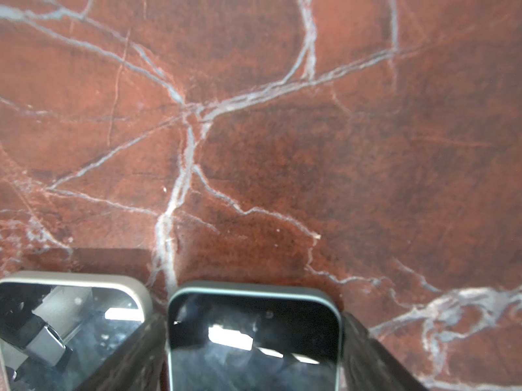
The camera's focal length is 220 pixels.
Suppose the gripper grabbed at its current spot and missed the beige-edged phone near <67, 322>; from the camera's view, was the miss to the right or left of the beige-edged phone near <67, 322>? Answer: right
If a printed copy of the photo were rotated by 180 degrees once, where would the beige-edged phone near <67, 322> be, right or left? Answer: right
